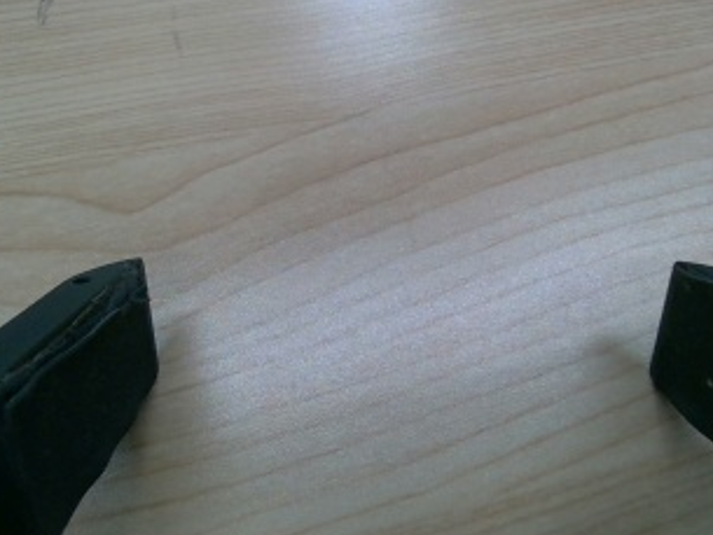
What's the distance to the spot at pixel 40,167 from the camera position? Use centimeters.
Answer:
11.6 cm
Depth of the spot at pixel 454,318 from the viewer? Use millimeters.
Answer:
101 mm
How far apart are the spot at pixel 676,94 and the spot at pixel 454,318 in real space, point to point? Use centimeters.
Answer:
8.3 cm
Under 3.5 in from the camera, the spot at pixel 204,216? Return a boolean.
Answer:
False
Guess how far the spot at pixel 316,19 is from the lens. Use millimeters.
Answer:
136 mm
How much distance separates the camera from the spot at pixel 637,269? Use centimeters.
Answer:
10.5 cm
